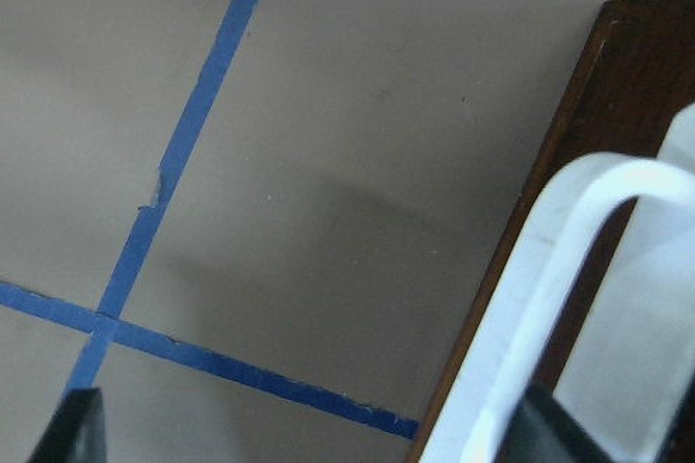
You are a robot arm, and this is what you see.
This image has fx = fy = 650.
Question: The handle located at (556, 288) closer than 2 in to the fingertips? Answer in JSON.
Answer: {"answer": false}

